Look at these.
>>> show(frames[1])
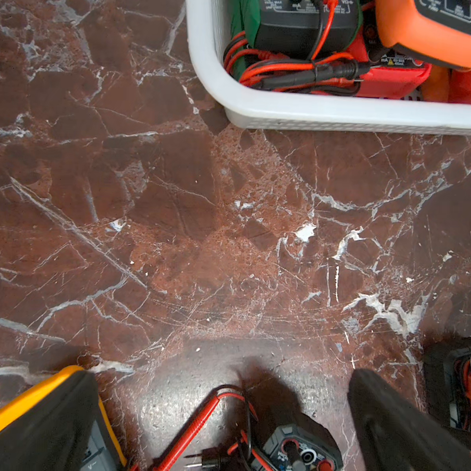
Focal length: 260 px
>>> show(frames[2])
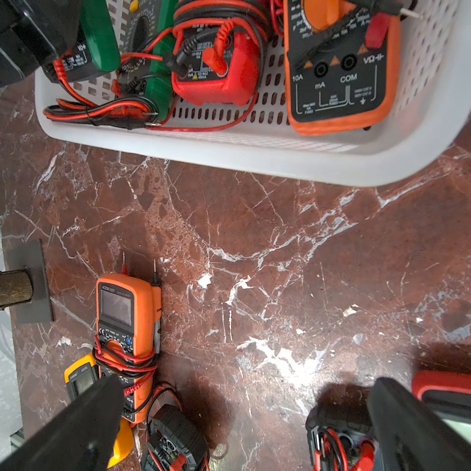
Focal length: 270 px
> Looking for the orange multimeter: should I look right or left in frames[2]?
Right.
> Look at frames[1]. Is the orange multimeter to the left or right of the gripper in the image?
Right.
